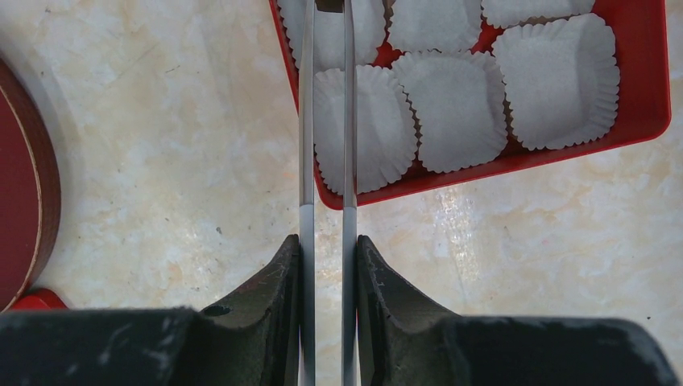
To make more packing room between the gripper and the white paper cup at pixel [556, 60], which direction should the white paper cup be pushed, as seen from the camera, left or right? Answer: right
Taking max over x of the image's centre point and the white paper cup, which would be picked, the centre or the object? Answer: the object
